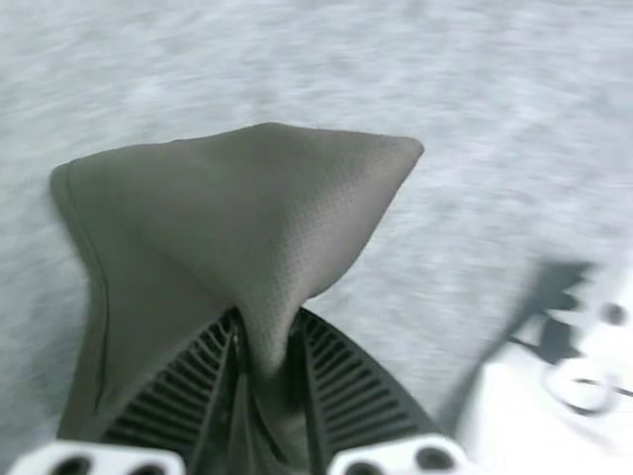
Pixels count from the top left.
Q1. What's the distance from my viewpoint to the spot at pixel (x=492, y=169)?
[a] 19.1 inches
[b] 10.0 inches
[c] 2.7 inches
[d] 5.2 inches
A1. [b]

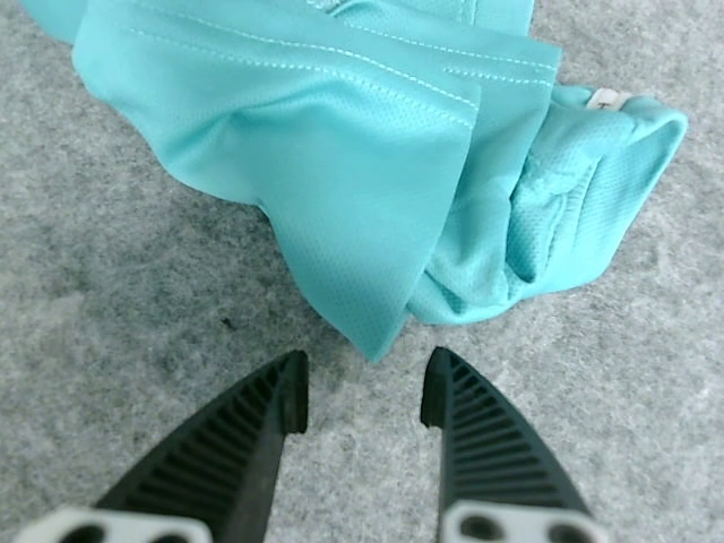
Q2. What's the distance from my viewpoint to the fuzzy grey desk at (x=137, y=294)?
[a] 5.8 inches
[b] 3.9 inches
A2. [a]

